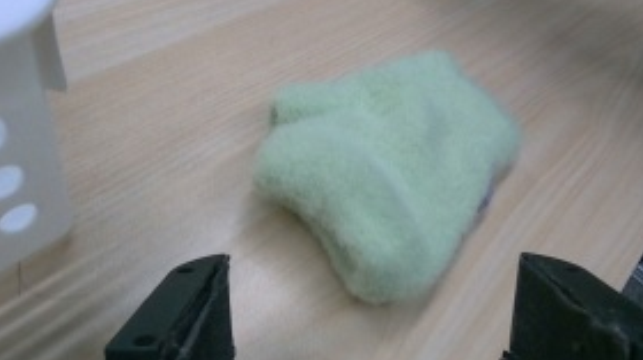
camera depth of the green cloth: 6.5 inches
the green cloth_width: 3.0 inches
